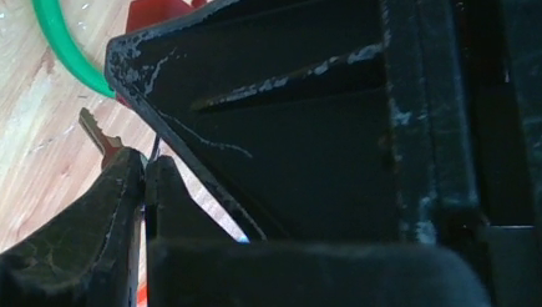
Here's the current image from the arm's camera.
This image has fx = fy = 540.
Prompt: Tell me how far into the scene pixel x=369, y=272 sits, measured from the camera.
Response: 1.4 in

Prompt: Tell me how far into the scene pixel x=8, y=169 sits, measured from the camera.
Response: 12.0 in

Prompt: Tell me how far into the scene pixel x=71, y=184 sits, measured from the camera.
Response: 14.7 in

